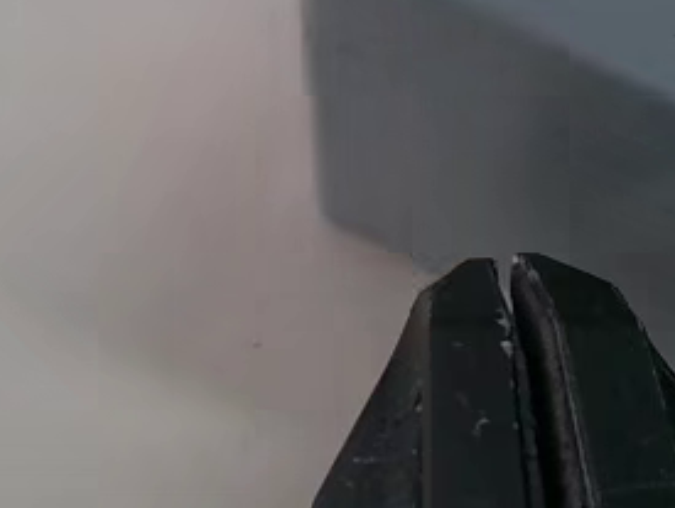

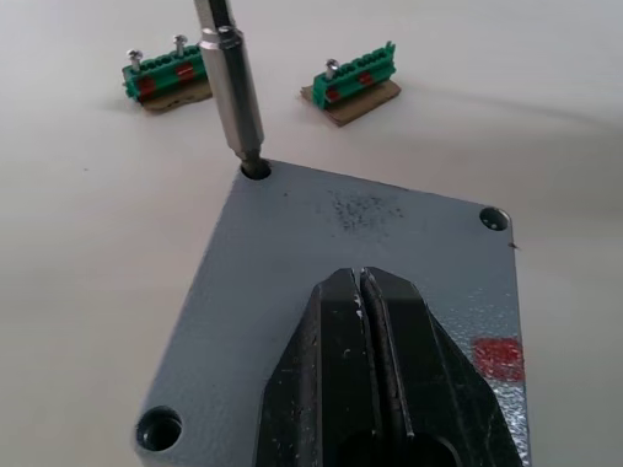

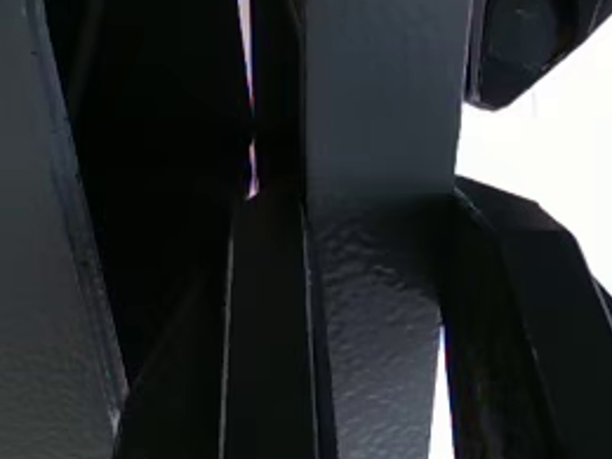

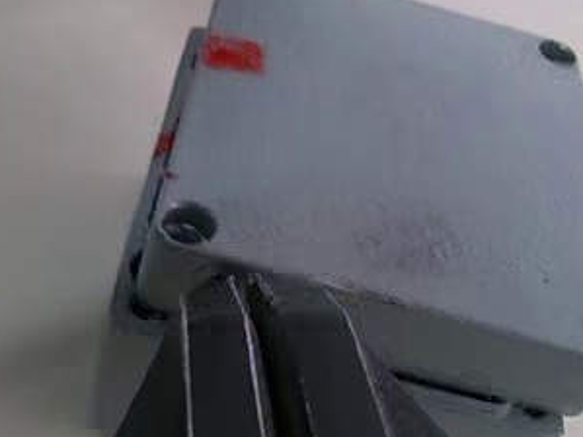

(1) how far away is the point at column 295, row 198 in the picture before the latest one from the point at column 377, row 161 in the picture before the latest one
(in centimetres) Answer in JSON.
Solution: {"estimate_cm": 0.9}
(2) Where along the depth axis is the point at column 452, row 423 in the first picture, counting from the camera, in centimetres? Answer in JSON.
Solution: {"estimate_cm": 6.6}
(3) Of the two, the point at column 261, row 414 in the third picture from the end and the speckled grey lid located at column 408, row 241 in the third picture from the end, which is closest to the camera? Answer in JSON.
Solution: {"estimate": "point at column 261, row 414 in the third picture from the end"}
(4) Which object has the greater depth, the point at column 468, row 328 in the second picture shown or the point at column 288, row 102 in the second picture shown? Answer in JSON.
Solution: {"estimate": "point at column 288, row 102 in the second picture shown"}
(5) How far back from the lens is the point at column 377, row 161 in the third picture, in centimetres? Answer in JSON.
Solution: {"estimate_cm": 8.7}
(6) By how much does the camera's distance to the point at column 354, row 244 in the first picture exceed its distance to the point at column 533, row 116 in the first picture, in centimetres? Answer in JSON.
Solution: {"estimate_cm": 4.3}
